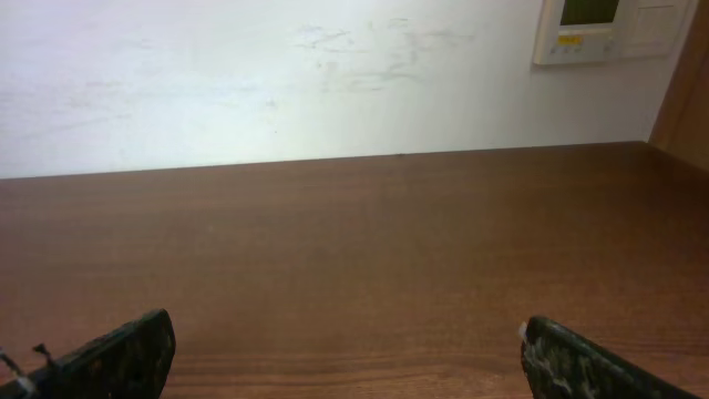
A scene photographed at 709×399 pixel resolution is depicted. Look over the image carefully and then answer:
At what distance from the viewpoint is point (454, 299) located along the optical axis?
32.9 centimetres

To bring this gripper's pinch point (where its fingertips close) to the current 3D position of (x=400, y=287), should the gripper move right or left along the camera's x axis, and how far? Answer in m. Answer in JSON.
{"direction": "right", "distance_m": 0.047}

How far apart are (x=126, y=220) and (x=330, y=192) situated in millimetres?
277

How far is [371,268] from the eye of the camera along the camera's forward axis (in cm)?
37.1

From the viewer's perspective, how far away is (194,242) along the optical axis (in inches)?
16.83

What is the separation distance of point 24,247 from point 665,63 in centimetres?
95.7

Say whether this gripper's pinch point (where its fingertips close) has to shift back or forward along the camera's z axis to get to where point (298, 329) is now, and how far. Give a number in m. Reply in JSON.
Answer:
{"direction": "forward", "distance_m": 0.213}

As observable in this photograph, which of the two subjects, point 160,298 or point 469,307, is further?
point 160,298

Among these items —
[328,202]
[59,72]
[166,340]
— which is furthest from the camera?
[59,72]

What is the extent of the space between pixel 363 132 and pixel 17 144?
1.887ft

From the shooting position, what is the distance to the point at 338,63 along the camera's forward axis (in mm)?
553

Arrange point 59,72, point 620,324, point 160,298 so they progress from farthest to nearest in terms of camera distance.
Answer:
point 59,72
point 160,298
point 620,324

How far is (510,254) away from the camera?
1.251 ft

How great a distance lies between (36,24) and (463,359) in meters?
0.691

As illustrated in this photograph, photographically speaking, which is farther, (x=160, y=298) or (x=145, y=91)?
(x=145, y=91)

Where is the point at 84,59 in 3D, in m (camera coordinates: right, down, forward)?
(-0.398, -0.209, 0.532)

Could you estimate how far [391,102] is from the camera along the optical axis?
587mm

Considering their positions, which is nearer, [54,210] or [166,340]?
[166,340]

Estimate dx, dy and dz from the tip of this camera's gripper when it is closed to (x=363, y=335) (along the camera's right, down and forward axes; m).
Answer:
(0.011, 0.079, 0.206)

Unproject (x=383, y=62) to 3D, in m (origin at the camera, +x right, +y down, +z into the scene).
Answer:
(0.050, -0.211, 0.555)

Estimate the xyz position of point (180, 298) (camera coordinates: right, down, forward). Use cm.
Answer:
(-16.6, 9.6, 34.7)

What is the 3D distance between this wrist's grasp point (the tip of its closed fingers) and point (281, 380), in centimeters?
20.6

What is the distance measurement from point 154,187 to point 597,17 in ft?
2.361

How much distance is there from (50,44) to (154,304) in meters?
0.449

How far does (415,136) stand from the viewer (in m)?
0.618

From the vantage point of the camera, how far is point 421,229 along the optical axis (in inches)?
16.91

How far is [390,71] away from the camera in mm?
562
